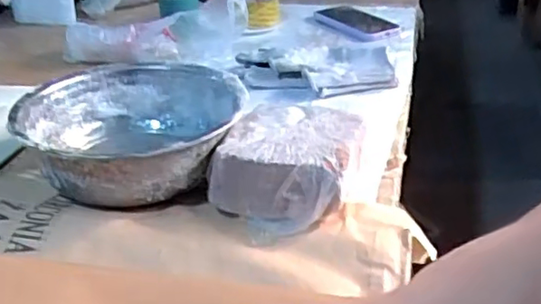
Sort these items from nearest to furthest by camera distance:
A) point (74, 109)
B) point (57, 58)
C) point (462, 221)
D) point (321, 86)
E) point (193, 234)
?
point (193, 234), point (74, 109), point (321, 86), point (57, 58), point (462, 221)

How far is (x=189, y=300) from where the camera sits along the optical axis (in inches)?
17.26

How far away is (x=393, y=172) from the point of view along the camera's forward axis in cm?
61.9

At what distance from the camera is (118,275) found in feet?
1.514

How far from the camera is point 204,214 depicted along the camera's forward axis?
0.561 m

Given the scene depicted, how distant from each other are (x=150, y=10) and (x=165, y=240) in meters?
0.835

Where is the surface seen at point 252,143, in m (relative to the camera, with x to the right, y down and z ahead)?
(-0.016, -0.008, 0.546)

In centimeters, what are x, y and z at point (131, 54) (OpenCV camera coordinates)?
(-20.5, -14.3, 90.9)

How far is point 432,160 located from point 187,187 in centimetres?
152.9

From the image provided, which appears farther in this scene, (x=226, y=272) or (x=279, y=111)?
(x=279, y=111)

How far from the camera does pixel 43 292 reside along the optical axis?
44.1cm

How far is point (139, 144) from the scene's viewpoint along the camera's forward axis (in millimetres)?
689

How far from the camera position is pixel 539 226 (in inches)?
10.45

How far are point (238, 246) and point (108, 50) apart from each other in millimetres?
526

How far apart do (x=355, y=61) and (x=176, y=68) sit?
250 millimetres

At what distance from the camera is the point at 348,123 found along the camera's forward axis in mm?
592

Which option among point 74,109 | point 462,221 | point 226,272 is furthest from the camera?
point 462,221

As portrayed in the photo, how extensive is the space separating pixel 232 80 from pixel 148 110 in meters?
0.131

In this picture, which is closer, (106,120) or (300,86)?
(106,120)

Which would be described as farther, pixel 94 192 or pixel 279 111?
pixel 279 111

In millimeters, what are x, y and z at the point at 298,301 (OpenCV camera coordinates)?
(19, 101, 427)

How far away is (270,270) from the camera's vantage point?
1.557 feet
